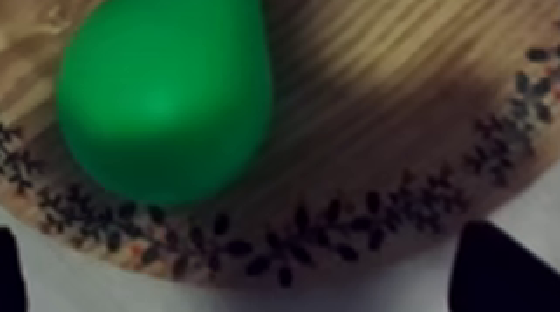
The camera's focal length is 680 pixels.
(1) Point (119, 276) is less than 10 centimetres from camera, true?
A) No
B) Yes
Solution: A)
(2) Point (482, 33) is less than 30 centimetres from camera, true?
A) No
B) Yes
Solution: B)
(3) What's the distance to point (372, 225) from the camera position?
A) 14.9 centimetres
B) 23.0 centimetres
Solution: B)
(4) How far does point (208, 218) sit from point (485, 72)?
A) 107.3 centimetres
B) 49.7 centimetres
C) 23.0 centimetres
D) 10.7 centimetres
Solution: D)
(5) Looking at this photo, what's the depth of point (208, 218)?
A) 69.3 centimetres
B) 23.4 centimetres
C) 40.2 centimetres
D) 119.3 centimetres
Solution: B)
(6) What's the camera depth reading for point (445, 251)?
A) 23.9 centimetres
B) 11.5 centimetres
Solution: A)
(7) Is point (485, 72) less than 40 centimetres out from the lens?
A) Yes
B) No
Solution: A)
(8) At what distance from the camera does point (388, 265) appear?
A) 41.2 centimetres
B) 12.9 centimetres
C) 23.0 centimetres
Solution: C)
